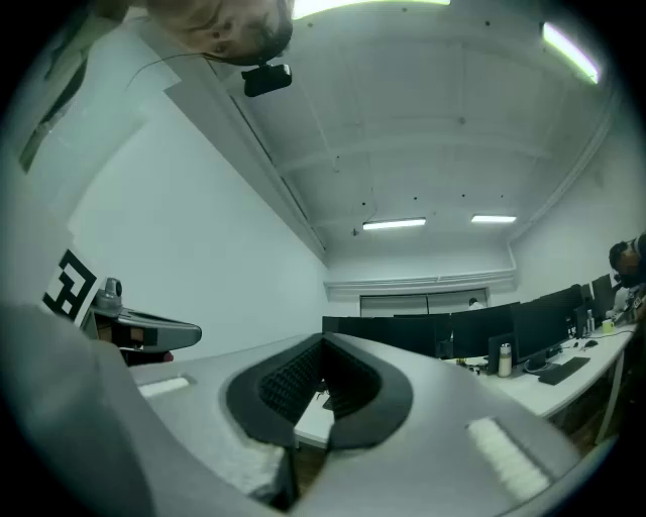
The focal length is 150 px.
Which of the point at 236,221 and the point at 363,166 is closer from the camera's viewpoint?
the point at 236,221

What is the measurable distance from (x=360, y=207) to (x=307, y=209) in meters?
1.224

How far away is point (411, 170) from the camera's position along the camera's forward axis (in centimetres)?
222.4

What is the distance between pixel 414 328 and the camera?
2.286 ft

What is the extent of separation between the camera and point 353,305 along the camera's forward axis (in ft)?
13.094

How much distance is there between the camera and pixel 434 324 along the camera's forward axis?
2.179ft

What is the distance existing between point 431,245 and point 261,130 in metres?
4.514

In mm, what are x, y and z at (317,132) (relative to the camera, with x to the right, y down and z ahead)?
(-76, -1877, 1913)

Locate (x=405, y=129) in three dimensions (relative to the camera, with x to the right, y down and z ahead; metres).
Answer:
(1.169, -1.816, 1.625)

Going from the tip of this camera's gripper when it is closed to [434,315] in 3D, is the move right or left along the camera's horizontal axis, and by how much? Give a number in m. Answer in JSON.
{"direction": "right", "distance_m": 0.943}

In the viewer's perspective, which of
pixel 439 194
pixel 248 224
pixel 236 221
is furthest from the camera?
pixel 439 194

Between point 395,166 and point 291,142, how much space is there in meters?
1.759

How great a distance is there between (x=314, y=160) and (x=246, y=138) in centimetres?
108.5

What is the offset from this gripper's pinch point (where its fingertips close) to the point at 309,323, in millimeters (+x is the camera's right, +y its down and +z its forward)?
(-253, 1245, 2778)

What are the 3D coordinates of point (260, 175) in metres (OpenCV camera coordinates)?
(-0.992, -1.338, 2.193)

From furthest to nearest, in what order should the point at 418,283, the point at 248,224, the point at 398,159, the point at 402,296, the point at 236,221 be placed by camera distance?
the point at 402,296 > the point at 418,283 > the point at 398,159 > the point at 248,224 > the point at 236,221

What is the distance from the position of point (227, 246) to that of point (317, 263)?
244.4cm

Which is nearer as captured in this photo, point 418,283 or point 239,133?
point 239,133

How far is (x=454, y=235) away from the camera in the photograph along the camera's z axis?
133.09 inches

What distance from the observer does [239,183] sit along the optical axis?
1.468 metres

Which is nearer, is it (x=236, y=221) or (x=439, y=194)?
(x=236, y=221)

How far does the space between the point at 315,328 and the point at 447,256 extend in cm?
373.4

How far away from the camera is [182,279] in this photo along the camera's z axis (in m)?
0.880

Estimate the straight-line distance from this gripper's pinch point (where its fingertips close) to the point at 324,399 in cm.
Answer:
82.0

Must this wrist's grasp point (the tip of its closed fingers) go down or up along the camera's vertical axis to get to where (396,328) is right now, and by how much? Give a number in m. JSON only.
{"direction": "down", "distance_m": 0.326}

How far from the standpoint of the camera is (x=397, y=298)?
382.4 centimetres

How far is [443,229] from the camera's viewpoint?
333.1 cm
